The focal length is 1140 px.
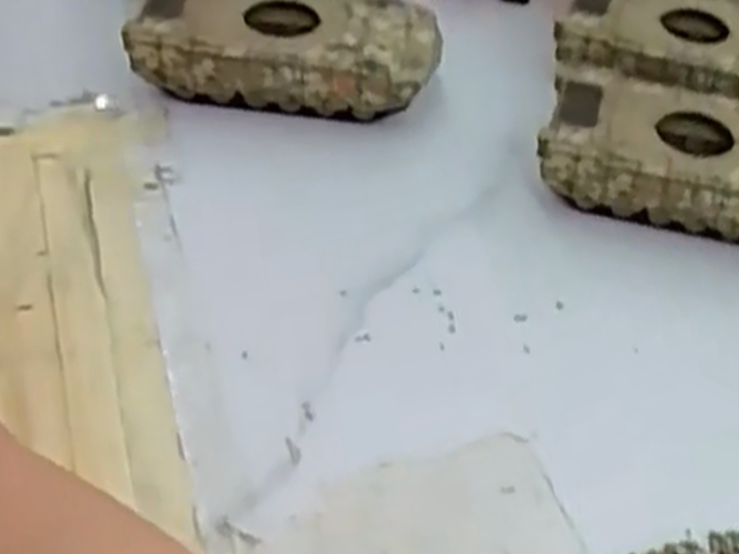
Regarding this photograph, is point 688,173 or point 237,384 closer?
point 237,384

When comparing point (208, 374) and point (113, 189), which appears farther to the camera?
point (113, 189)

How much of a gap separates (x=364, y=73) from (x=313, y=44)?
21 mm

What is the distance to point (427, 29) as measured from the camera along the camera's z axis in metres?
0.393

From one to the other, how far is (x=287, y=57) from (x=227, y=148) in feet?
0.115

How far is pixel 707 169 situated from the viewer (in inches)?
13.24

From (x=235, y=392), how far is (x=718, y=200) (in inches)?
6.01

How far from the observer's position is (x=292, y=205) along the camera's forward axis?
348 mm

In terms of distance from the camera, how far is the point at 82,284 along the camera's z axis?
0.319 m

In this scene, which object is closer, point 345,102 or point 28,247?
point 28,247

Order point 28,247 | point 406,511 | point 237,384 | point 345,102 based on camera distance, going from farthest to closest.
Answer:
point 345,102 → point 28,247 → point 237,384 → point 406,511

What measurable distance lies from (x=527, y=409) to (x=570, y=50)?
145mm

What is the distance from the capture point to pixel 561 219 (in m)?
0.357

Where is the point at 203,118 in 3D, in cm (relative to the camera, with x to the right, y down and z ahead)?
(-5.4, -5.2, 38.5)

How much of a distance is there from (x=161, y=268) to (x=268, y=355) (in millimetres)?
44

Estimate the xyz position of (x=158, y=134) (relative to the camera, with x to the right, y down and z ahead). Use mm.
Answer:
(-67, -46, 379)

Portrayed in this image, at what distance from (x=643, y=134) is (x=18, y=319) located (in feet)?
0.617

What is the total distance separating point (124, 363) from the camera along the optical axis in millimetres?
304

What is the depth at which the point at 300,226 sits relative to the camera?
0.342m

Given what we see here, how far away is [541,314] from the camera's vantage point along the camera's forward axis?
32.5cm

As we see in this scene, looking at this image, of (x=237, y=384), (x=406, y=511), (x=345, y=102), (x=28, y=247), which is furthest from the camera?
(x=345, y=102)

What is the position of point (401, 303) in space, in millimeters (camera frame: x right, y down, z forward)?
(9, 8, 324)

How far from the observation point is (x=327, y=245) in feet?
1.099
